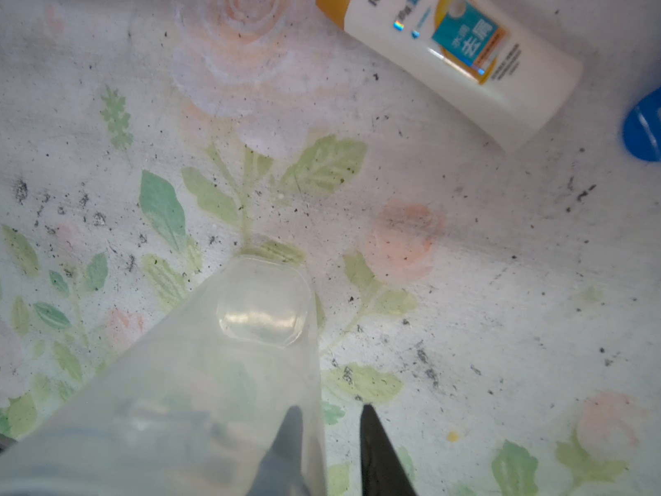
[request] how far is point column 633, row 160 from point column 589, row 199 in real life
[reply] 2.3 centimeters.
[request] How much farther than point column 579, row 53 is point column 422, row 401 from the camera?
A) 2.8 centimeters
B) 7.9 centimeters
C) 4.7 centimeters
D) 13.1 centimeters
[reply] C) 4.7 centimeters
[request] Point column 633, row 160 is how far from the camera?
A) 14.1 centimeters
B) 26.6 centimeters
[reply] A) 14.1 centimeters
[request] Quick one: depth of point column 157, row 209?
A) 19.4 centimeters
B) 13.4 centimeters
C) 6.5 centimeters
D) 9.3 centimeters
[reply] A) 19.4 centimeters
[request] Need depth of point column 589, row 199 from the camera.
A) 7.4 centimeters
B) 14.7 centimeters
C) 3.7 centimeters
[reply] B) 14.7 centimeters
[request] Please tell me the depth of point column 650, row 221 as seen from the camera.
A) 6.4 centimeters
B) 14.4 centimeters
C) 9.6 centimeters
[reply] B) 14.4 centimeters
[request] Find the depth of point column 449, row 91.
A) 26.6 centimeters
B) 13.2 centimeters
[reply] B) 13.2 centimeters
